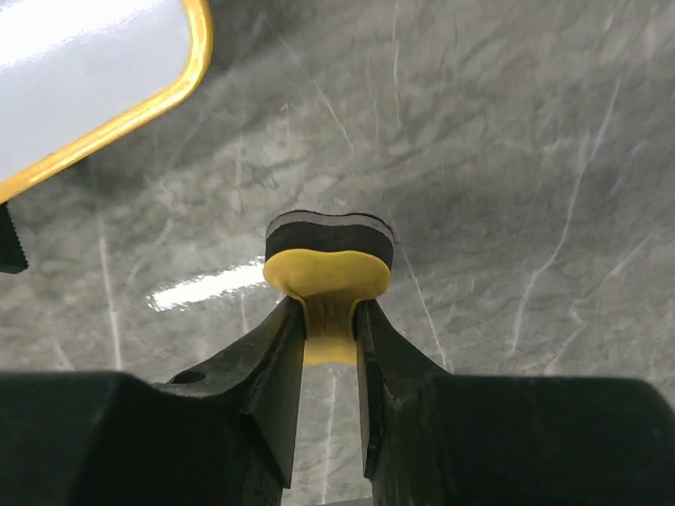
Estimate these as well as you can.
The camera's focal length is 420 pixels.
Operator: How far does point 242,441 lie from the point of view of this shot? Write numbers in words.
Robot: Sixty-three millimetres
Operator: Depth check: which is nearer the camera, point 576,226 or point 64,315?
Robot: Point 576,226
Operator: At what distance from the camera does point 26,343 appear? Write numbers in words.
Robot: Two hundred forty-one millimetres
